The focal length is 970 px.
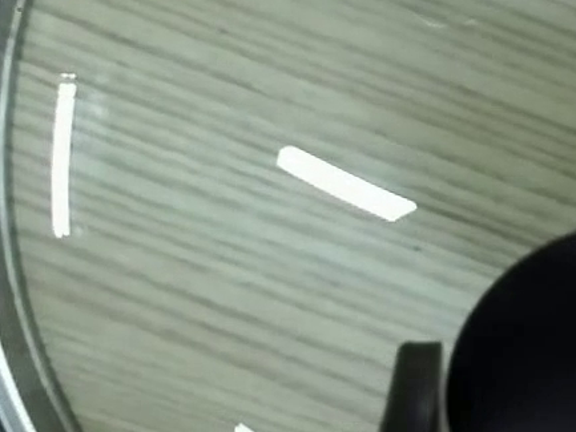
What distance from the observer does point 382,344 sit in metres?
0.216

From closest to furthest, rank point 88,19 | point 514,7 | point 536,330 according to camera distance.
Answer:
point 536,330 → point 514,7 → point 88,19

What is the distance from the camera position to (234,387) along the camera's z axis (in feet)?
0.747

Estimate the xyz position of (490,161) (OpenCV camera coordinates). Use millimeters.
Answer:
(41, -11, 198)

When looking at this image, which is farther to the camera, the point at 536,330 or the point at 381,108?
the point at 381,108

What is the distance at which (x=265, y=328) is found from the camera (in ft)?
0.727

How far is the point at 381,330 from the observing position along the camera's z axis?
0.705 feet

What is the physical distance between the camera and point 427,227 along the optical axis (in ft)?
0.674

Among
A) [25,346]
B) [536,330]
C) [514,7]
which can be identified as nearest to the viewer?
[536,330]

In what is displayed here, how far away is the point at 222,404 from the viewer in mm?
230

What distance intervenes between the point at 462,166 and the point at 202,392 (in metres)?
0.081

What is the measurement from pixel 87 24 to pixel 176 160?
1.24 inches

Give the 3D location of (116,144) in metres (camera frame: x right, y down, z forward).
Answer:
(-0.035, -0.015, 0.217)

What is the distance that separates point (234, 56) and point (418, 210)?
0.048 m

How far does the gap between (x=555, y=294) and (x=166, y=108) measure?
104 mm

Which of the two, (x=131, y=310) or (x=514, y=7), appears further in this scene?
(x=131, y=310)

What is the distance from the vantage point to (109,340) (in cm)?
23.2

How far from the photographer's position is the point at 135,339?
230mm

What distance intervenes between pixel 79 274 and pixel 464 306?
0.279 feet

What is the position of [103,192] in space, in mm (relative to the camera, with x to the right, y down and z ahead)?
(-38, -5, 221)

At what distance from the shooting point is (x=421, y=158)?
0.202m

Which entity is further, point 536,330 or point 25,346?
point 25,346
